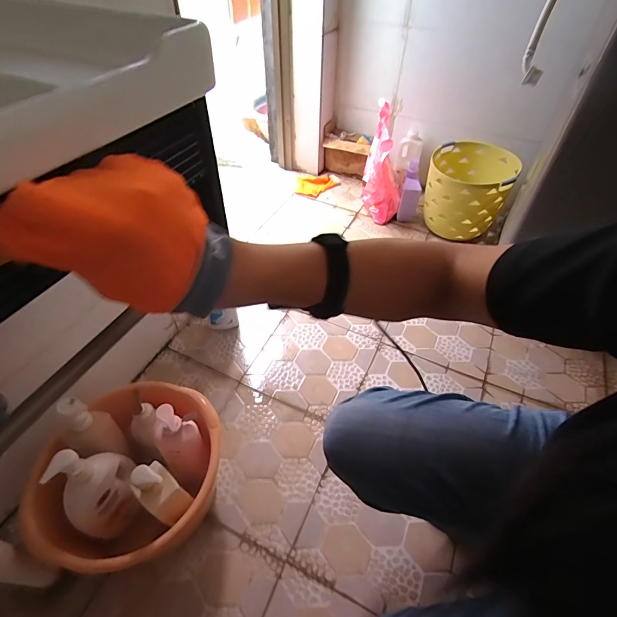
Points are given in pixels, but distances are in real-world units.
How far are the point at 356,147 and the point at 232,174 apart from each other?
71.6 cm

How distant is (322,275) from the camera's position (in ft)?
1.106

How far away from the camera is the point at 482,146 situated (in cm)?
138.7

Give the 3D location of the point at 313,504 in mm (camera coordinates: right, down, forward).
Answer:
(12, 437, 829)

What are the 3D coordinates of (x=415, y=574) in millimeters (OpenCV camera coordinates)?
(213, 529, 738)

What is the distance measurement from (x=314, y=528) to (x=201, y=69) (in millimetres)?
833

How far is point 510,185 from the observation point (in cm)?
122.8

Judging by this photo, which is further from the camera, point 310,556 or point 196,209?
point 310,556

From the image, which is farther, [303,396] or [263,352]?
[263,352]

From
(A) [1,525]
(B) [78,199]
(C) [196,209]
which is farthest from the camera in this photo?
(A) [1,525]

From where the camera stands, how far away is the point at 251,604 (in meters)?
0.705

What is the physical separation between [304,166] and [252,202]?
14.06 inches

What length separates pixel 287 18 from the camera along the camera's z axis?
4.473 ft

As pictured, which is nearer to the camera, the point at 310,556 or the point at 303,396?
the point at 310,556

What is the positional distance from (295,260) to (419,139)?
1.426m

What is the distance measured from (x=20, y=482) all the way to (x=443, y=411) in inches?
35.52

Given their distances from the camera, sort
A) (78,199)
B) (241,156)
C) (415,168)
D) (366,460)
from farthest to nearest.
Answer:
(241,156) → (415,168) → (366,460) → (78,199)

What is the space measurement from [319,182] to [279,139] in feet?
0.940

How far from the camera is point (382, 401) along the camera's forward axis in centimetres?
56.8

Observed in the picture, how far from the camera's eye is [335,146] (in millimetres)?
1640

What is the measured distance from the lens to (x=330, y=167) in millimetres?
1752

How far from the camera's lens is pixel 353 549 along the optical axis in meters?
0.766

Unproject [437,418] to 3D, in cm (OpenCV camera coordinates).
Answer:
(18.6, 15.9, 53.6)
